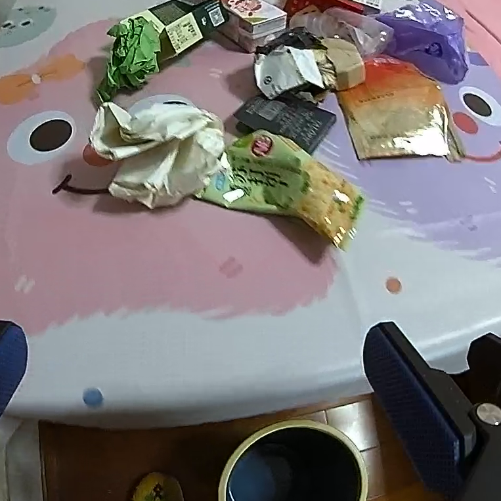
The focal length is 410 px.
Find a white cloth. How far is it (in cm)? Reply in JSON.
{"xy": [167, 148], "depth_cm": 28.5}
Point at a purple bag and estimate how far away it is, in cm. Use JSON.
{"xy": [430, 32], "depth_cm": 36.6}
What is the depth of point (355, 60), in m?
0.355
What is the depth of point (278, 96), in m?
0.358
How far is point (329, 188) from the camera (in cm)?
27.3
